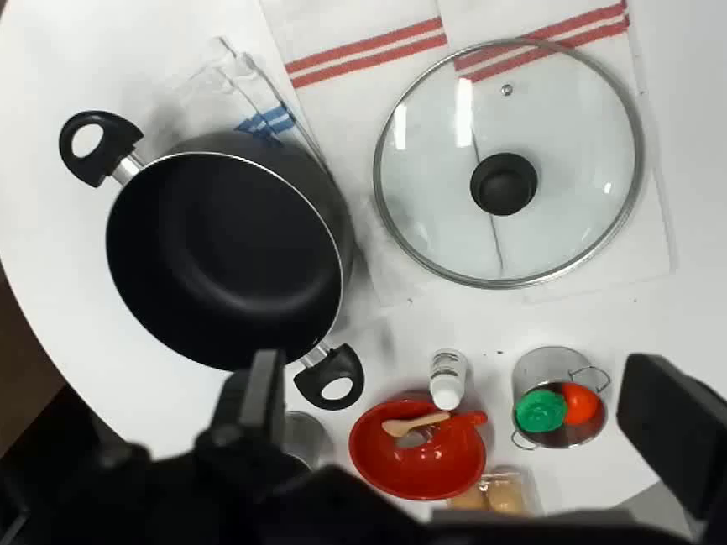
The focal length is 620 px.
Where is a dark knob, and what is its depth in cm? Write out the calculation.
Position in the image: (503, 177)
Edge pixels: (477, 203), (530, 163)
Apparent size = √((530 - 477)² + (203 - 163)²) = 66 px
True size ≈ 5.7 cm
Depth = focal length × true size / apparent size = 620 × 5.7 / 66 = 53.5 cm
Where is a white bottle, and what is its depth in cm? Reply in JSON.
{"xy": [451, 362], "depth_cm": 70.6}
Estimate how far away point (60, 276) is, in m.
0.782
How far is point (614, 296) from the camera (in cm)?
64.6
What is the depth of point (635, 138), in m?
0.557
